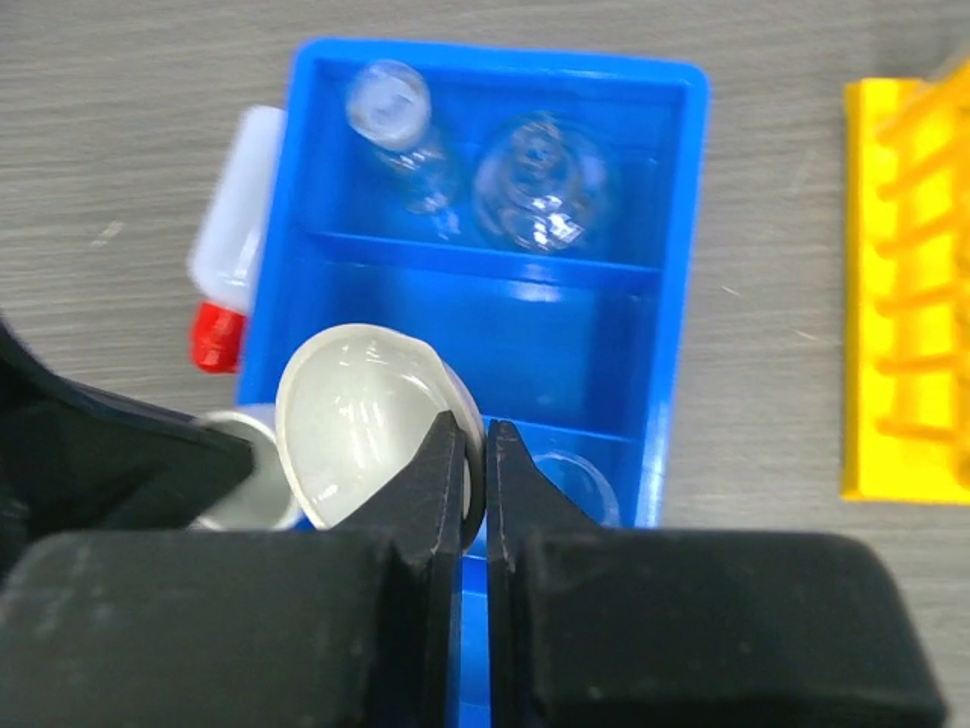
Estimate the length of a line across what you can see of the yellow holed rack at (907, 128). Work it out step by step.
True size ≈ 22.8 cm
Opposite edges: (906, 79), (906, 499)
Size in the image = 499 - 79 = 420 px
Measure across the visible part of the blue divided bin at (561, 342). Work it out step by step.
True size ≈ 19.5 cm
Opposite edges: (266, 239), (683, 299)
Size in the image = √((683 - 266)² + (299 - 239)²) = 421 px
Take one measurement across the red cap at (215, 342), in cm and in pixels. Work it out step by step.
True size ≈ 3.8 cm
Opposite edges: (210, 372), (222, 307)
Size in the image = √((222 - 210)² + (372 - 307)²) = 66 px
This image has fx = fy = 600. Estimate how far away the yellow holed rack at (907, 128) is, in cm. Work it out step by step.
Depth = focal length · true size / size in the image = 600 · 22.8 / 420 = 32.6 cm
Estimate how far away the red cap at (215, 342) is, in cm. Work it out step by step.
Depth = focal length · true size / size in the image = 600 · 3.8 / 66 = 34.5 cm
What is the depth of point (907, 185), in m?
0.302
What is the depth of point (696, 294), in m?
0.341
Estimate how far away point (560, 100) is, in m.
0.295
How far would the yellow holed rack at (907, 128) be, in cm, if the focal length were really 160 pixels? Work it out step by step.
Depth = focal length · true size / size in the image = 160 · 22.8 / 420 = 8.7 cm
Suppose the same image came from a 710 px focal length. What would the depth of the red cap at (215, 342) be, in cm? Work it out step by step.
Depth = focal length · true size / size in the image = 710 · 3.8 / 66 = 40.9 cm
